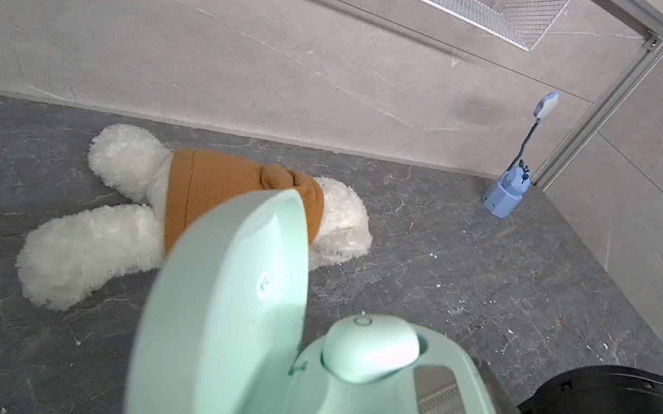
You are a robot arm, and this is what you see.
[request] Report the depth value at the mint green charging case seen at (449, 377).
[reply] The camera is 7.4 centimetres from the mint green charging case seen at (449, 377).
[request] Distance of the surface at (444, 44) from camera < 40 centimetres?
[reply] no
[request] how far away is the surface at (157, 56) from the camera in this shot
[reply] Somewhere near 52.4 centimetres.
